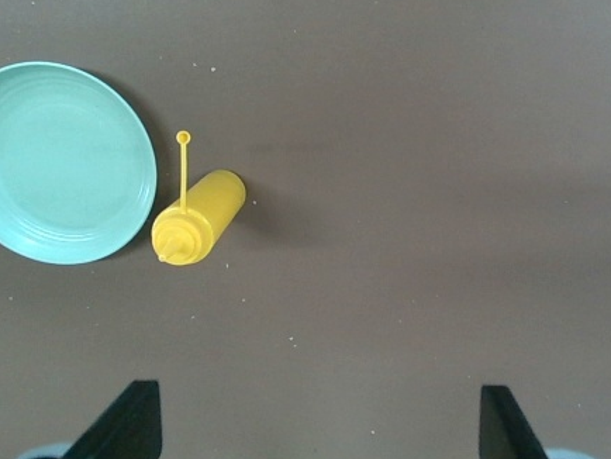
is the mint-green plate at (x=49, y=161) further away than 30 cm from cam
(yes/no) -> Yes.
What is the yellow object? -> A squeeze bottle
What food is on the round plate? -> None, the plate is empty
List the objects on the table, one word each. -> Plate, bottle
